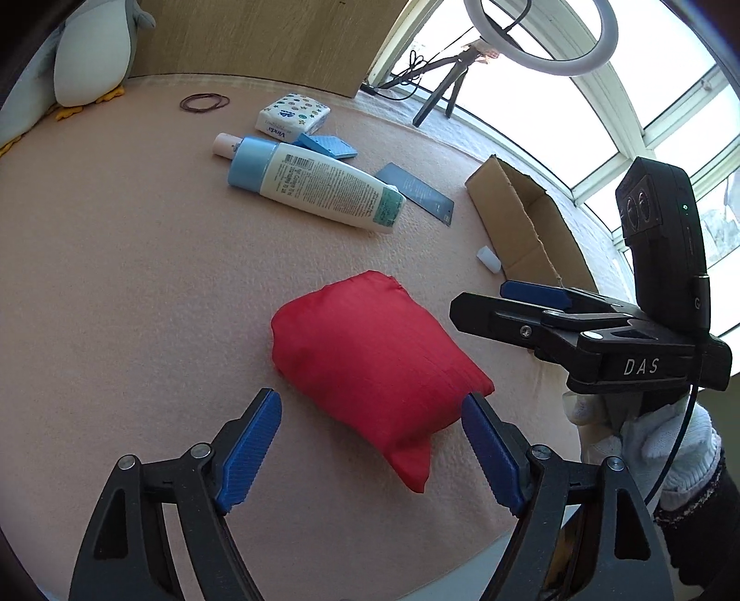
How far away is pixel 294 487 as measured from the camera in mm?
135

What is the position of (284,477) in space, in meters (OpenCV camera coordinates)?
(-0.049, 0.090, 0.135)

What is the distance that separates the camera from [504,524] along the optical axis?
17.9 cm

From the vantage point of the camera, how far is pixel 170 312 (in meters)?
0.14

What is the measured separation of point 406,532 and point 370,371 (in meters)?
0.12

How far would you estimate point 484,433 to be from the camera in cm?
8.8

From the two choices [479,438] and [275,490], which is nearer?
[479,438]

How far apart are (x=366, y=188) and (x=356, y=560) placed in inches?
10.34

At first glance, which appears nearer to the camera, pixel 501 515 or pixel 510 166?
pixel 501 515

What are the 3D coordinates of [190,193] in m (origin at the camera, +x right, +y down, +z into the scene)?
(-0.140, -0.094, 0.173)

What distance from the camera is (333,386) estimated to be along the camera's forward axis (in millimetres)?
142

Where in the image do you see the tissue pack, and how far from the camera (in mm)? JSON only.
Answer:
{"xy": [292, 117], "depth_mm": 219}

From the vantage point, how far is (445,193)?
32.8 centimetres

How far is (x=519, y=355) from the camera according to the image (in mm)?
268

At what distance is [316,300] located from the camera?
0.506ft

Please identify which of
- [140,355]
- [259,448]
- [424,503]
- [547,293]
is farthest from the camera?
[547,293]

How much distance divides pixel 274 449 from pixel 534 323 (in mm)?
145

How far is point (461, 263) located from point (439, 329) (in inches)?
5.15

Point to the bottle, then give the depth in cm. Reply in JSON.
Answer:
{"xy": [319, 184], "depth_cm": 19.5}
